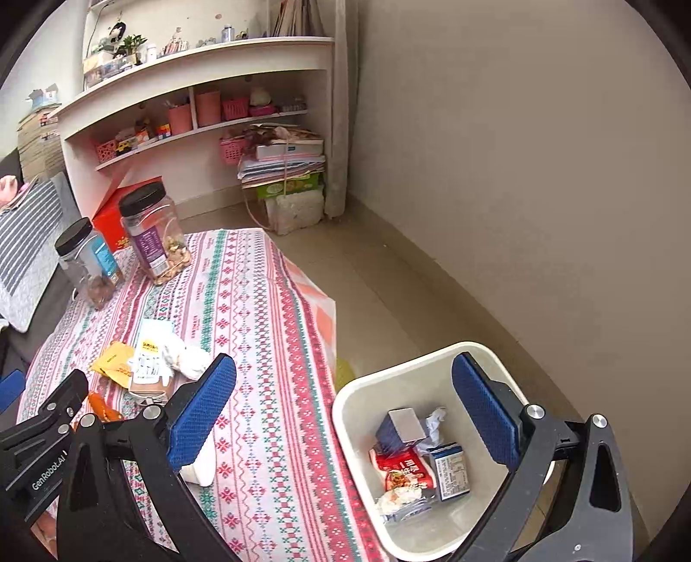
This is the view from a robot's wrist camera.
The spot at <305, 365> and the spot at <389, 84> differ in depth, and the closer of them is the spot at <305, 365>.
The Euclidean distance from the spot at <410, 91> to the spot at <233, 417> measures 83.0 centimeters.
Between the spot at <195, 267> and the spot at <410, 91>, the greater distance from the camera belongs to the spot at <410, 91>.
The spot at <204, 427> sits 7.4 centimeters from the camera.
